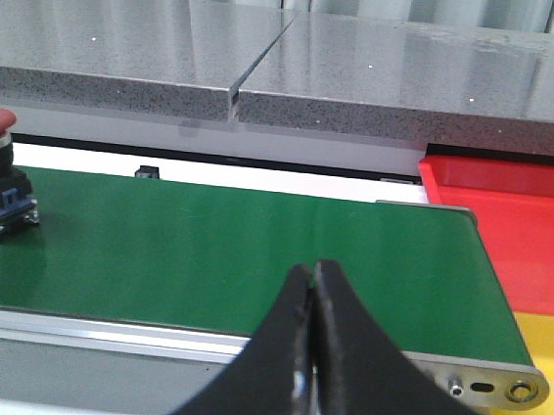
- From the wrist camera view, how far is the red plastic tray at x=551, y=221 from the fingertips, in cm? Round it.
- 44 cm
